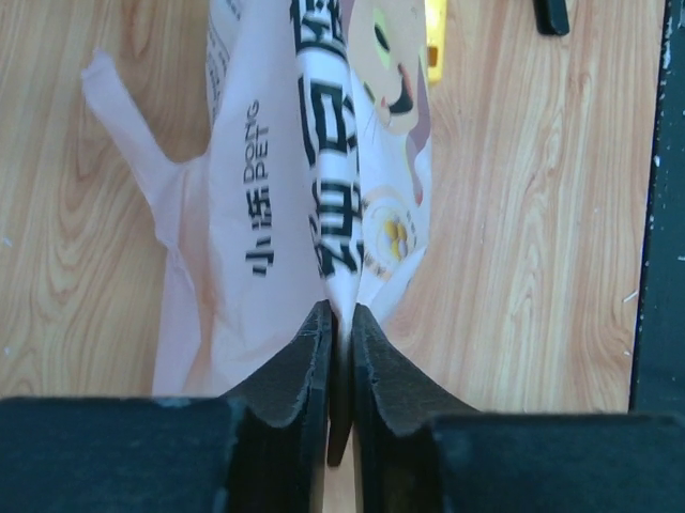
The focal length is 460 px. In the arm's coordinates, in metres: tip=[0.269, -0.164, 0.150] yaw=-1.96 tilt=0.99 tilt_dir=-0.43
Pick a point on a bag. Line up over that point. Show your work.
Bag: pixel (292, 213)
Where the gripper would land: (326, 309)
Gap right in the picture ≈ -0.016 m
Gap up in the picture ≈ 0.034 m
Picture right, in the arm's axes = (cos(yaw), sin(yaw)) = (cos(-1.96), sin(-1.96)) = (-0.379, -0.925)
Picture up, in the arm's axes = (-sin(yaw), cos(yaw)) = (0.925, -0.379)
Move = gap right × picture right + gap up × picture up = -0.016 × (-0.379, -0.925) + 0.034 × (0.925, -0.379) = (0.038, 0.002) m
Target = tip + move = (0.269, -0.164) + (0.038, 0.002) = (0.307, -0.162) m
Distance to move = √(0.038² + 0.002²) = 0.038 m
Already lined up (within 0.02 m)? 0.038 ≥ 0.02, so no
